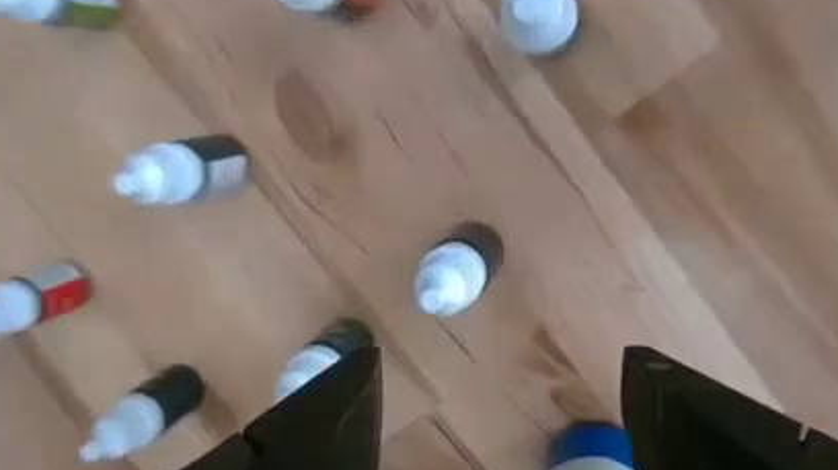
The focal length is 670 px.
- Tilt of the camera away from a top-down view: 22°
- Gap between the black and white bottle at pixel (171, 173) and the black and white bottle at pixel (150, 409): 75 millimetres
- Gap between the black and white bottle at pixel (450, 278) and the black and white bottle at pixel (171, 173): 70 millimetres
